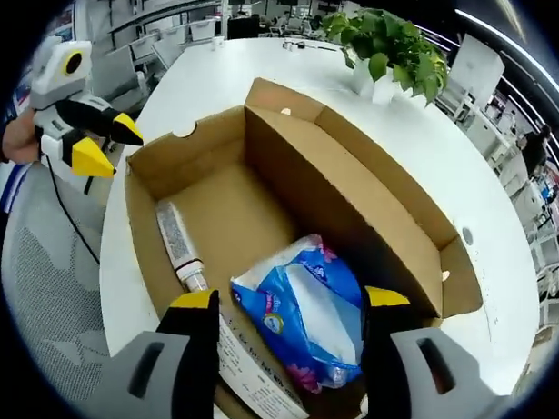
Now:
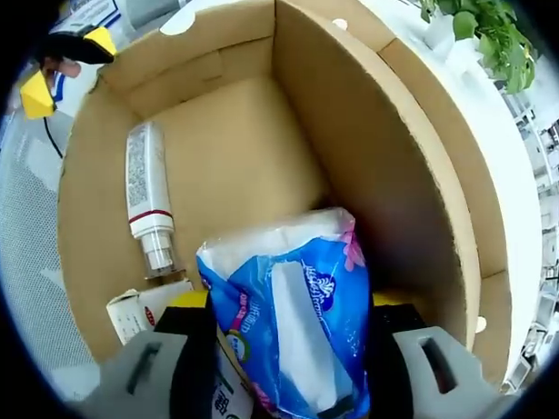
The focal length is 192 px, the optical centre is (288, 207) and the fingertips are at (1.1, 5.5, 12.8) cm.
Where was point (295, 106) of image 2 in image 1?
[267, 179]
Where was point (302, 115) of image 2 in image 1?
[273, 185]
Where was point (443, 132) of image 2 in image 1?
[368, 163]
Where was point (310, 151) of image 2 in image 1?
[283, 205]
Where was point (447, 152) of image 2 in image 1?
[375, 175]
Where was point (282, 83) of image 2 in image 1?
[254, 165]
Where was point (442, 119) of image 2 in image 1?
[366, 157]
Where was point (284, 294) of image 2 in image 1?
[296, 278]
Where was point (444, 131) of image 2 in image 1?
[369, 162]
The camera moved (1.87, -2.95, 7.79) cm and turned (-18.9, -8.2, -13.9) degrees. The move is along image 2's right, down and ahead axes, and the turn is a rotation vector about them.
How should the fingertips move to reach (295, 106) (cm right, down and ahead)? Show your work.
Match in image 1: (267, 179)
Lens distortion: too large to triangulate
Depth ≈ 14.4 cm
Right of the camera ≈ 0.6 cm
Down from the camera ≈ -8.4 cm
From the fingertips = (right, down, depth) − fingertips = (0.6, -8.4, 14.4) − (1.1, 5.5, 12.8) = (-0.5, -13.9, 1.6) cm
Would the fingertips close on that exact spot? no
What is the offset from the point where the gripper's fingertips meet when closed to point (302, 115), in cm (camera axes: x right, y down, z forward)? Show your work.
Match in image 1: (273, 185)
Lens distortion: too large to triangulate
Depth ≈ 14.0 cm
Right of the camera ≈ 1.1 cm
Down from the camera ≈ -7.3 cm
From the fingertips = (right, down, depth) − fingertips = (1.1, -7.3, 14.0) − (1.1, 5.5, 12.8) = (0.0, -12.8, 1.2) cm
Would the fingertips close on that exact spot? no
